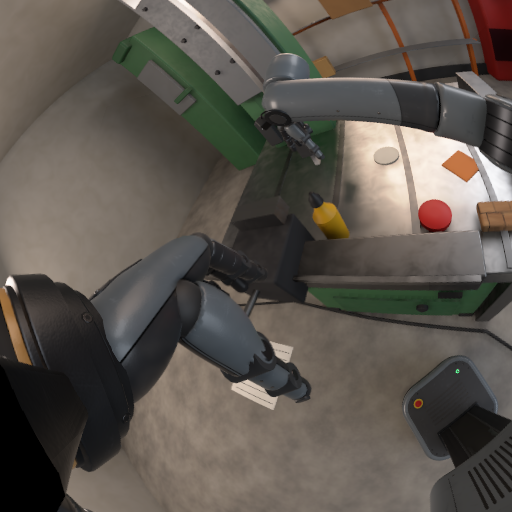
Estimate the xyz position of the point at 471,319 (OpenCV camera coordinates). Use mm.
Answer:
(1245, 367, 805)

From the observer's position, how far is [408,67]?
1597 mm

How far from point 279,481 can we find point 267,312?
1384 mm

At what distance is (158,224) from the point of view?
11.579 feet

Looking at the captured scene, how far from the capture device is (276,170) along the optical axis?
1034 millimetres

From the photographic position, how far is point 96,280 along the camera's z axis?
8.865 ft

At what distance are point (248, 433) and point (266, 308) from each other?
1061 millimetres

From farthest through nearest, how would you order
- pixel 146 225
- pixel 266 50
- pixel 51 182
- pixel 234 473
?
pixel 146 225 → pixel 51 182 → pixel 234 473 → pixel 266 50

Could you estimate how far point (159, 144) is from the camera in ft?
11.402

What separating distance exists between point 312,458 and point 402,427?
598 millimetres

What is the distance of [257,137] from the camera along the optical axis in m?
3.051

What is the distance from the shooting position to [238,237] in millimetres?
667

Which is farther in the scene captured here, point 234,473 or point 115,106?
point 115,106

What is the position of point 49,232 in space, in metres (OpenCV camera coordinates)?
(-2.918, -0.332, 2.147)

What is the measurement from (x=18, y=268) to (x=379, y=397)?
410.0 cm

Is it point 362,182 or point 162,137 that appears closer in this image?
point 362,182

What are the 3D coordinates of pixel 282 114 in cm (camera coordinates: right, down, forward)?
(3.9, -20.6, 27.5)

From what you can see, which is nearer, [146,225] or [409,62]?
[409,62]

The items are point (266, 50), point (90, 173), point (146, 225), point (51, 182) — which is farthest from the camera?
point (146, 225)

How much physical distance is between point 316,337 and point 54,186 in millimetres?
3781

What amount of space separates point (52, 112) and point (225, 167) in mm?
3439

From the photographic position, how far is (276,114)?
0.278m

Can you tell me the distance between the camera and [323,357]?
1324 millimetres
